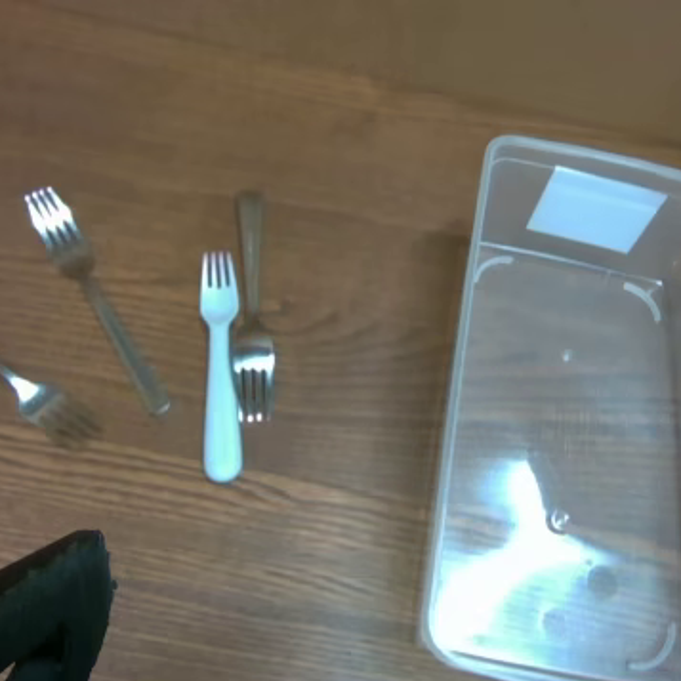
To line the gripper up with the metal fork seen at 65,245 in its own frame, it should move 0.243 m to the left and 0.054 m down.
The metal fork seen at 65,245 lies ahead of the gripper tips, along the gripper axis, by 0.344 m.
